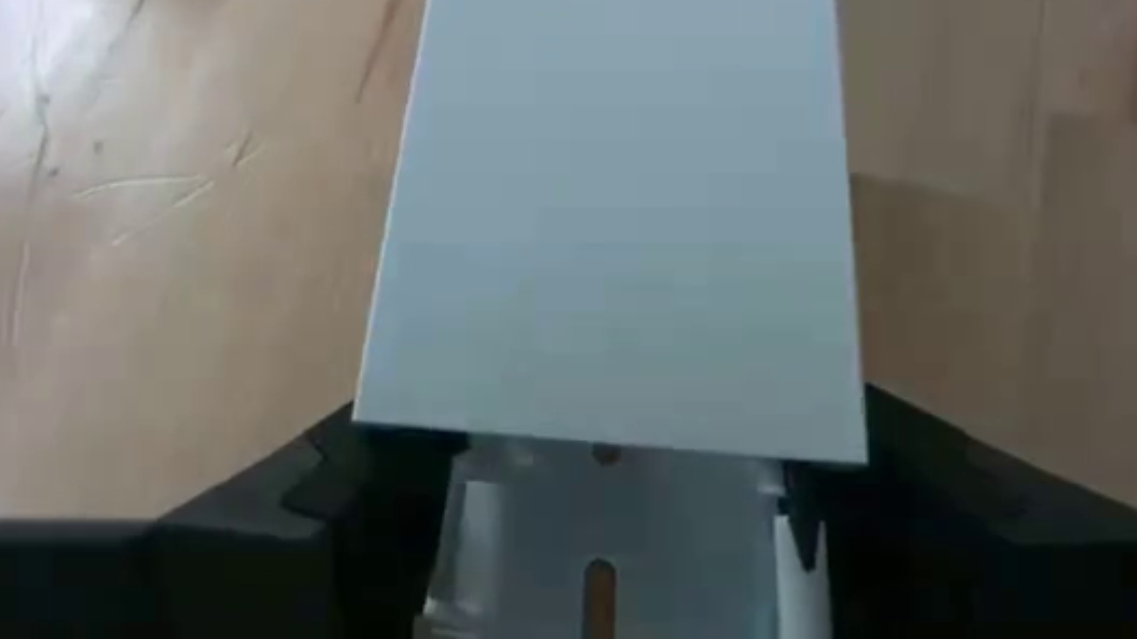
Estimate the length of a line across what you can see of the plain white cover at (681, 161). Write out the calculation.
Physical span ≈ 5.0 cm
Edges: (402, 161), (844, 161)
Span in the image = 844 - 402 = 442 px
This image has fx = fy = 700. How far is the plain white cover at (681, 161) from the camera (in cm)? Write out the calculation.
Distance from the camera = focal length · physical span / span in the image = 700 · 5.0 / 442 = 7.9 cm
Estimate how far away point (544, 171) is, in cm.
8.0
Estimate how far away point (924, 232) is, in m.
0.120
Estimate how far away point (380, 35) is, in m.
0.153
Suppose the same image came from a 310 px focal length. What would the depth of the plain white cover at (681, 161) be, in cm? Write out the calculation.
Distance from the camera = focal length · physical span / span in the image = 310 · 5.0 / 442 = 3.5 cm
